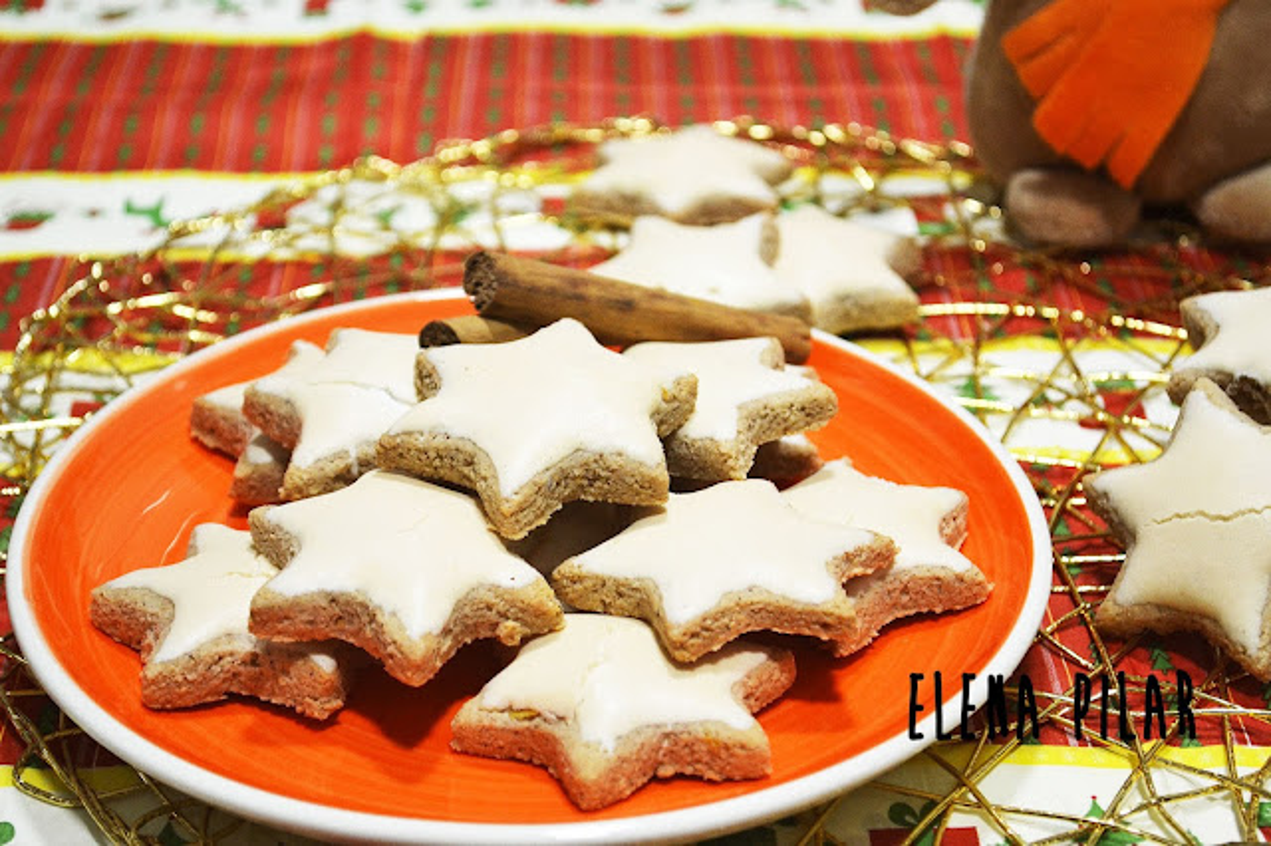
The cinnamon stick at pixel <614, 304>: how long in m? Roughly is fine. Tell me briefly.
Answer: Looks like 0.07 meters.
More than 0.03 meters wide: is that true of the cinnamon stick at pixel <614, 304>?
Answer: No
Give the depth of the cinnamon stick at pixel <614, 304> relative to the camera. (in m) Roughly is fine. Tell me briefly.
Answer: Looks like 0.43 meters.
